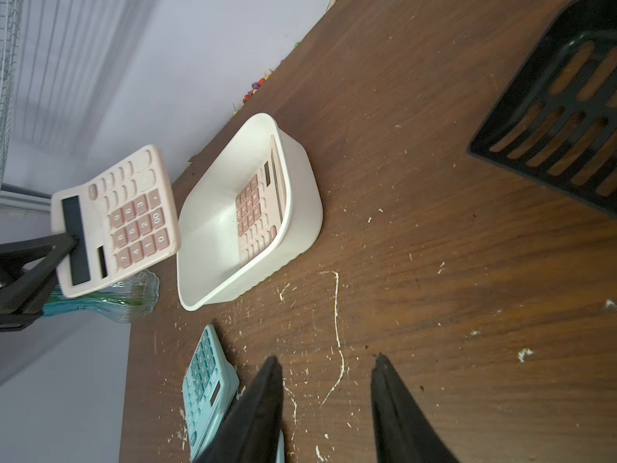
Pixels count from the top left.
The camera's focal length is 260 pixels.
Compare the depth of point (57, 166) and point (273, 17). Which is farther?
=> Depth comparison of point (57, 166) and point (273, 17): the farther is point (57, 166).
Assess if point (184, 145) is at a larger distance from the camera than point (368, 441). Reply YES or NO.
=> YES
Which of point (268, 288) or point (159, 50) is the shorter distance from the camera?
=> Out of point (268, 288) and point (159, 50), closest to the camera is point (268, 288).
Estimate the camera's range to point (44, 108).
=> Point (44, 108) has a depth from the camera of 487 millimetres.
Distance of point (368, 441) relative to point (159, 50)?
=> The actual distance between point (159, 50) and point (368, 441) is close to 548 millimetres.
